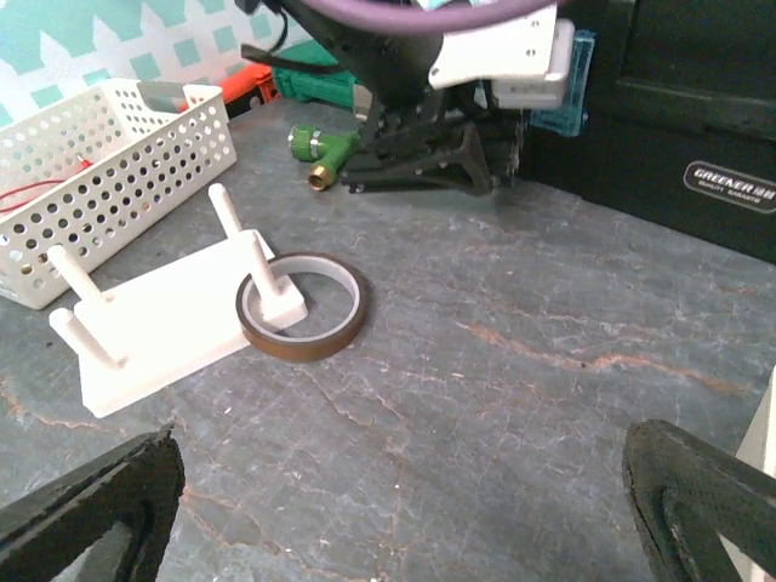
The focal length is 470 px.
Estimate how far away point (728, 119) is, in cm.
28.6
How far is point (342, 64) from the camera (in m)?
0.277
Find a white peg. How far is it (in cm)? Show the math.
Location: (70, 272)
Edge pixels: (51, 247), (97, 302)
Span in pixels = sqrt((97 - 51)**2 + (302 - 247)**2) = 72 px
Real span ~ 4.6 cm
Depth = focal length * real span / span in pixels = 470 * 4.6 / 72 = 30.0 cm
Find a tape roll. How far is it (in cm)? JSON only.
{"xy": [319, 346], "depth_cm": 31.6}
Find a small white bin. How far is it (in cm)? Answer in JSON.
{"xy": [152, 152], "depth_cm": 45.8}
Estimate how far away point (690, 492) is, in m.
0.073
